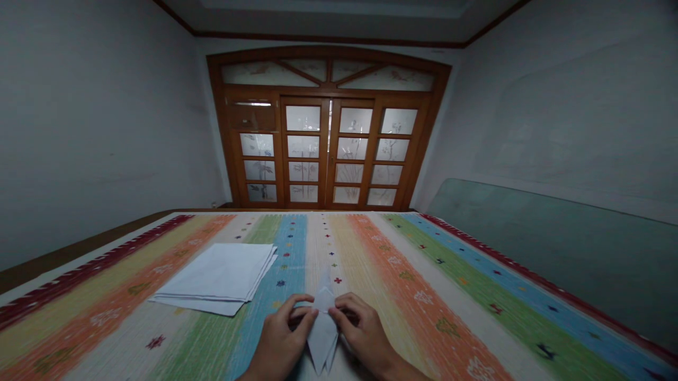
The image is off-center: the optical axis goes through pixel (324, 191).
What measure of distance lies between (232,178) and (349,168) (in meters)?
1.68

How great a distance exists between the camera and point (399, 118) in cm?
195.1

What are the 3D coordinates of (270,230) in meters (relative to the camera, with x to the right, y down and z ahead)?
(-0.227, 0.216, 0.694)

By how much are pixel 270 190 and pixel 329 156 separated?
108.0 centimetres

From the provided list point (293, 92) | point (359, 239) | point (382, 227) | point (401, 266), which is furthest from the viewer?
point (293, 92)

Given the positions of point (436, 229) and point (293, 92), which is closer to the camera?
point (436, 229)

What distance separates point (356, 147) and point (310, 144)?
605 mm

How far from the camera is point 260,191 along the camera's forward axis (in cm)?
242.9

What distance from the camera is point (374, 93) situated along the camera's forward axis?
1819 mm

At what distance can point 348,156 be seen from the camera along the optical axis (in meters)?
2.23

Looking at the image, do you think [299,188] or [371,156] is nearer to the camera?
[371,156]

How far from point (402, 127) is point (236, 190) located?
2.50m

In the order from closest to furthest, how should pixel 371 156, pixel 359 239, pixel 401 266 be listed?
pixel 401 266, pixel 359 239, pixel 371 156

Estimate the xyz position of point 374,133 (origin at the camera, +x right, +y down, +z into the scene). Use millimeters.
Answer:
(613, -953, 2026)

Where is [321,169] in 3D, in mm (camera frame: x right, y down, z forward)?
(-44, -411, 2338)

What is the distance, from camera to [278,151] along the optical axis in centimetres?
215.7

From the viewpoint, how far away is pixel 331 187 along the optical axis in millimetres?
2447

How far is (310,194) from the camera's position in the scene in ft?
8.27

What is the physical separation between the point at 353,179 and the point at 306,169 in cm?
70.4

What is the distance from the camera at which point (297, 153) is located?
2.17 m

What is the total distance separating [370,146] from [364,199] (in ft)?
3.28

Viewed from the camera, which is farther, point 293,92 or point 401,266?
point 293,92

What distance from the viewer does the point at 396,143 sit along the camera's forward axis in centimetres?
215.0
